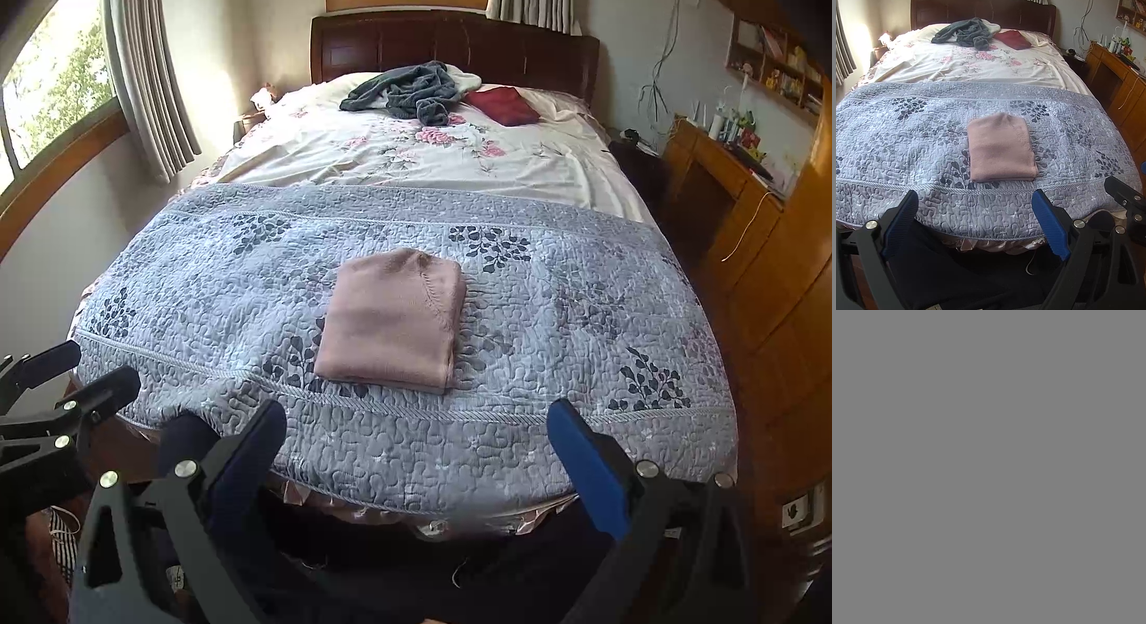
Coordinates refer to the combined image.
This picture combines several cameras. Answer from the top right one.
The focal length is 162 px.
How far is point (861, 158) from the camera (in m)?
0.496
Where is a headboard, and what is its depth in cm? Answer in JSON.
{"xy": [982, 10], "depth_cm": 139.8}
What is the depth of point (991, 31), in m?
1.366
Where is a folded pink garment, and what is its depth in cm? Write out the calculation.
Pixel: (1002, 149)
Opposite edges: (969, 149), (1031, 145)
Apparent span = √((1031 - 969)² + (149 - 145)²) = 62 px
Physical span ≈ 21.6 cm
Depth = focal length × physical span / apparent span = 162 × 21.6 / 62 = 56.4 cm
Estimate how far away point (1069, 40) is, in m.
1.655
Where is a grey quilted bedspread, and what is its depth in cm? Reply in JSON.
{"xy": [883, 136], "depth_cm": 58.3}
